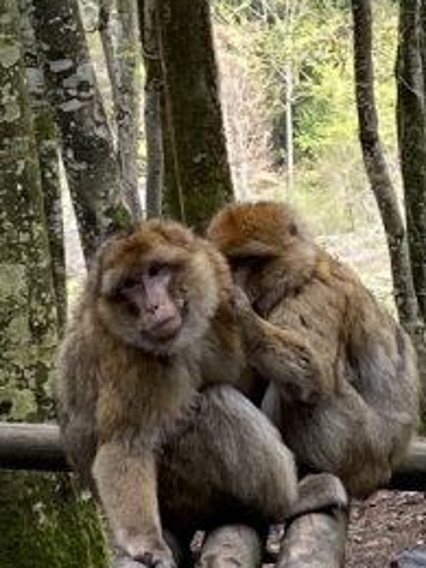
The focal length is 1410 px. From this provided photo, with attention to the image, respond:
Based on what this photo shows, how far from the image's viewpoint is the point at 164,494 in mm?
3888

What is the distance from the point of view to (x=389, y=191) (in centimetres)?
1040

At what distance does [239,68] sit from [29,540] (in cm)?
2419

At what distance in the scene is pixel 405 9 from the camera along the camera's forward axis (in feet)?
36.0

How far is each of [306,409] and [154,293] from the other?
2.40ft

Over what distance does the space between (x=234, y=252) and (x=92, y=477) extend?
0.77 meters

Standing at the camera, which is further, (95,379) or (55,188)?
(55,188)

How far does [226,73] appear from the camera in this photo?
3000 cm

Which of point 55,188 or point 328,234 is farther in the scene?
point 328,234

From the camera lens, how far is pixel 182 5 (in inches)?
263

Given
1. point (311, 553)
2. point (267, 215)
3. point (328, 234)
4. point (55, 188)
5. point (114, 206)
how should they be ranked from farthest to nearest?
point (328, 234) → point (55, 188) → point (114, 206) → point (267, 215) → point (311, 553)

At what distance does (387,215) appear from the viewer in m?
10.4

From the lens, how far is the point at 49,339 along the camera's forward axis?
5.84 metres

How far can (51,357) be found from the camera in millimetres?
5847

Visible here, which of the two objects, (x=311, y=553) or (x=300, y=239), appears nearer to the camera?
(x=311, y=553)

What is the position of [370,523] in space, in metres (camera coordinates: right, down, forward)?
(0.90, 1.36, 8.19)

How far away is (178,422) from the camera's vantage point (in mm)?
3832

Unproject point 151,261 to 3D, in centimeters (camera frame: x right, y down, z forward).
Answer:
(-17, -6, 382)

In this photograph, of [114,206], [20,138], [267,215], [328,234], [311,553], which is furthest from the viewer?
[328,234]

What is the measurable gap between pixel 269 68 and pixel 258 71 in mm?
457

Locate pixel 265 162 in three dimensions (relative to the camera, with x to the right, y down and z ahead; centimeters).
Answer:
(121, -280, 3252)

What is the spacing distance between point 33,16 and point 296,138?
24.3m

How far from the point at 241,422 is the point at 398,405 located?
0.83 meters
